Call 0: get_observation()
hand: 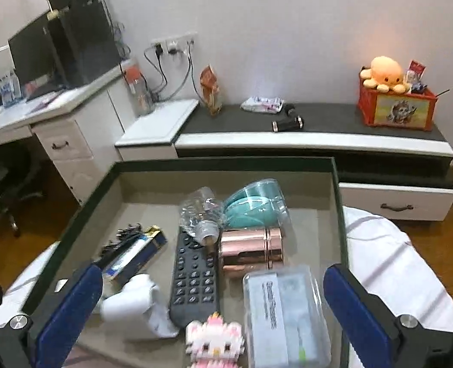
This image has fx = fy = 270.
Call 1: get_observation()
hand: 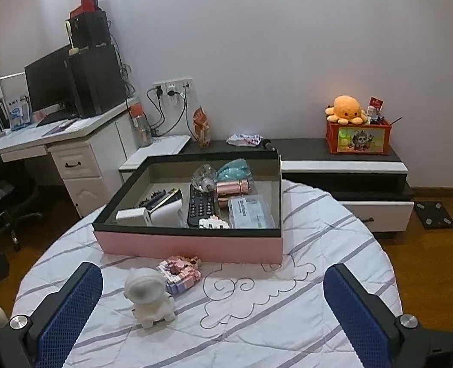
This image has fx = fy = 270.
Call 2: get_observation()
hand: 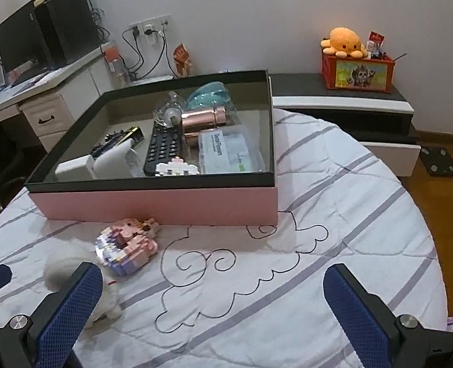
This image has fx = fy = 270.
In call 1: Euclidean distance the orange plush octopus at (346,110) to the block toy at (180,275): 1142 mm
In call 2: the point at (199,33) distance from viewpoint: 1192 mm
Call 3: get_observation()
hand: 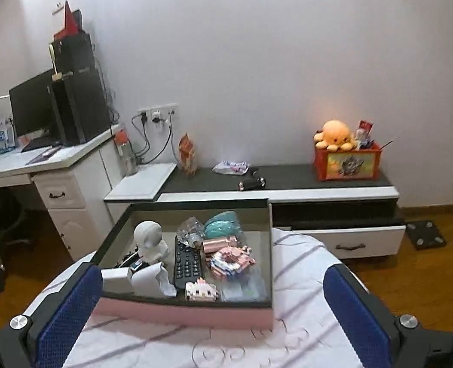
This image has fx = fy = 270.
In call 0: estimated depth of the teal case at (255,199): 249 mm
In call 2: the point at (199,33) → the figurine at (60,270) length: 1328 mm
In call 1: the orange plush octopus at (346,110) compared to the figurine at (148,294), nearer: the figurine
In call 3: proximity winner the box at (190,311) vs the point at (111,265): the box at (190,311)
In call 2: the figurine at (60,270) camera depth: 153 mm
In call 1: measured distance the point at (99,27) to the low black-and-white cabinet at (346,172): 1468 mm
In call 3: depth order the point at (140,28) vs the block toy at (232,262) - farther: the point at (140,28)
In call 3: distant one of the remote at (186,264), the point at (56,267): the point at (56,267)
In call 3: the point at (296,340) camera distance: 279 mm
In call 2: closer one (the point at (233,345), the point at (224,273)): the point at (233,345)
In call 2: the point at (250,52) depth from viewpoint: 1234 mm
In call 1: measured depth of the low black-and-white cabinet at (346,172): 1113 mm
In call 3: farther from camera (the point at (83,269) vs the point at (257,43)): the point at (257,43)
